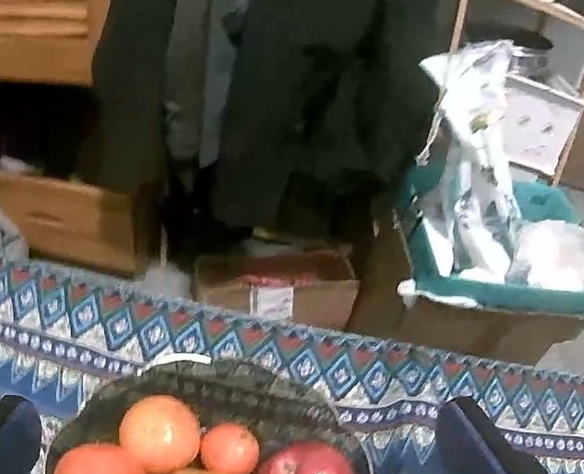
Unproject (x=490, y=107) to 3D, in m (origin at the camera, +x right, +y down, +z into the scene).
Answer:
(0.308, -0.199, 0.677)

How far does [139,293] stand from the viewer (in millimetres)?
453

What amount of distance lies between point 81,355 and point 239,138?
12.84 inches

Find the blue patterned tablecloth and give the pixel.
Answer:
[395, 382]

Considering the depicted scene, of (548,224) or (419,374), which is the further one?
(548,224)

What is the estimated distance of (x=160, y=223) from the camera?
94.8 centimetres

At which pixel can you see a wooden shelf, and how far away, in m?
(535, 4), 0.701 m

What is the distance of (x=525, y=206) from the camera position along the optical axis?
831 mm

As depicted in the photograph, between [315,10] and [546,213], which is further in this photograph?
[546,213]

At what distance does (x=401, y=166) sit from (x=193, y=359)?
462 millimetres

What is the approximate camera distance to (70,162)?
34.50 inches

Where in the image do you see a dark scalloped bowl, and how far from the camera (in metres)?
(113, 404), 0.340 metres

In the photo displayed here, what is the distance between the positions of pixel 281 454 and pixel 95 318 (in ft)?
0.74

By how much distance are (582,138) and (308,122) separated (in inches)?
58.45

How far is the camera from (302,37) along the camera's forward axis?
517mm

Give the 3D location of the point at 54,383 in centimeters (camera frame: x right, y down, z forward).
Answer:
(-21.2, 13.2, 38.0)

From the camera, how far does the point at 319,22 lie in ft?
1.70

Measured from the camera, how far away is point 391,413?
397 mm

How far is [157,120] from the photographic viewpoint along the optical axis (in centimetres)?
62.8
